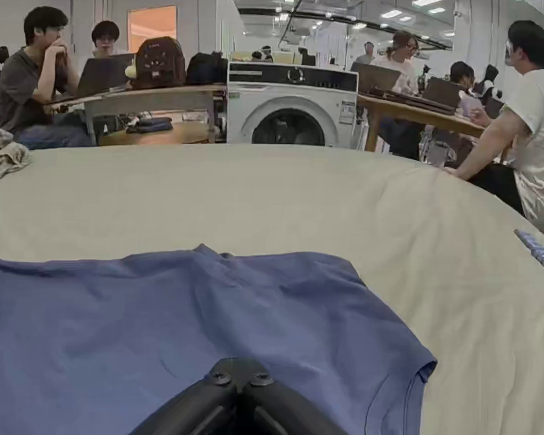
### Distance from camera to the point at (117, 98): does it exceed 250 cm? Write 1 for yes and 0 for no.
0

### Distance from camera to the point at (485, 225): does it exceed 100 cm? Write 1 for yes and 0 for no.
0

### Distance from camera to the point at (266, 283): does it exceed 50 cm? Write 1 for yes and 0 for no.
0

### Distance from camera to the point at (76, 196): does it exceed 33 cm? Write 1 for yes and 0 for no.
1

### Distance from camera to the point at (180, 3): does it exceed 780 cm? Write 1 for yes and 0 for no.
0

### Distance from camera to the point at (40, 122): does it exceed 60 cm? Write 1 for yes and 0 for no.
1

